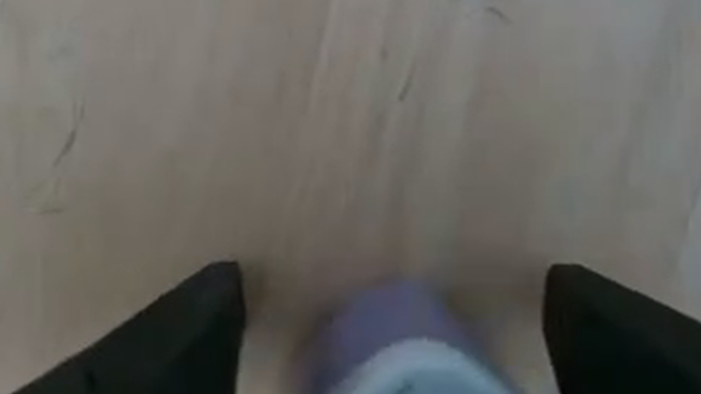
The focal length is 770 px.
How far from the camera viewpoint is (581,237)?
0.349 feet

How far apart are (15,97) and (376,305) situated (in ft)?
0.180

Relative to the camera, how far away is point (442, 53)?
0.101 m

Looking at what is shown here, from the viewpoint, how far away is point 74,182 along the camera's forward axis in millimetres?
101

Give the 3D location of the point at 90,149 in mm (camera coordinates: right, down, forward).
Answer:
(-35, -6, 101)

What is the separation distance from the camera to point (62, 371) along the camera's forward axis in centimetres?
7.2

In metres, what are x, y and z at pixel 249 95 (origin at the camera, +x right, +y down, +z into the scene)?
(-0.014, -0.014, 0.101)

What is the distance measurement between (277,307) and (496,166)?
36mm

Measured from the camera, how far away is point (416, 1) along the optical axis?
0.100m

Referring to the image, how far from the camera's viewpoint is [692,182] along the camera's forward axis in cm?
10.6

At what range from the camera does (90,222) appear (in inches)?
4.03

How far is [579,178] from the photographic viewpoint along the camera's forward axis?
0.105 meters

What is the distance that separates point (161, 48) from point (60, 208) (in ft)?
0.084

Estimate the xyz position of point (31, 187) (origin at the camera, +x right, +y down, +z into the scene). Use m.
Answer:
(-0.043, -0.001, 0.101)

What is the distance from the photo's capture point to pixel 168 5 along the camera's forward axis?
98 mm

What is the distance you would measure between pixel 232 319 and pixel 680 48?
6.9 centimetres

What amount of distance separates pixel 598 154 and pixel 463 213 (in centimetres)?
2.0

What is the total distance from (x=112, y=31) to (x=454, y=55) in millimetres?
45
